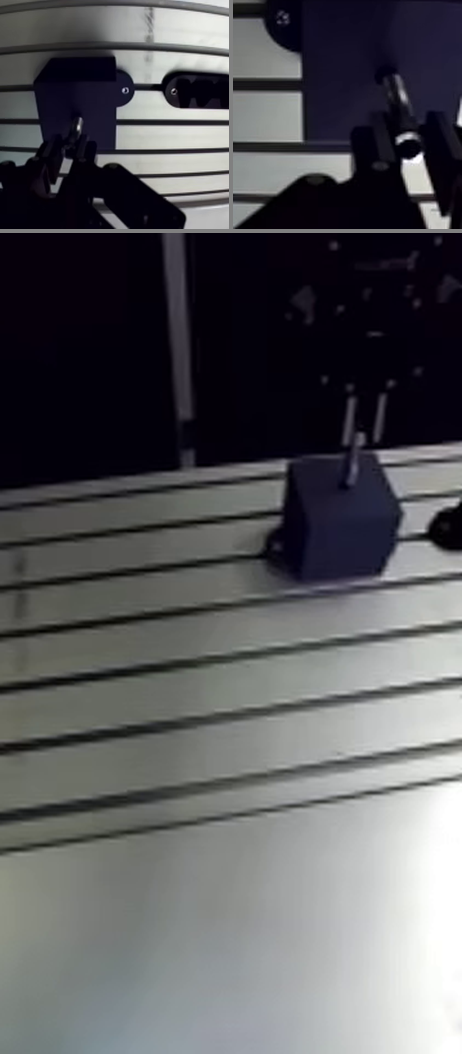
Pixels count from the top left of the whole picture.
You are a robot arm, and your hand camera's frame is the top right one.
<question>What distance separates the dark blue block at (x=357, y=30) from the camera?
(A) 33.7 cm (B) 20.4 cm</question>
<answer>B</answer>
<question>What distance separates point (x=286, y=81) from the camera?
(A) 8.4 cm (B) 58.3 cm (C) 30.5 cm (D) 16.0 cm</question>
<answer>C</answer>
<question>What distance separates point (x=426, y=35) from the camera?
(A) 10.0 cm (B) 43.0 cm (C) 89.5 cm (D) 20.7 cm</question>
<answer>D</answer>
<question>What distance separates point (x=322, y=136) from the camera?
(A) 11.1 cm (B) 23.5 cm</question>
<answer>B</answer>
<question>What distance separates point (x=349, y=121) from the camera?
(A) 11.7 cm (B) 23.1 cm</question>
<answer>B</answer>
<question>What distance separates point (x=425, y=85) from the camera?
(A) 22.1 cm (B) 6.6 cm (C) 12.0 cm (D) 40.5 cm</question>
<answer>A</answer>
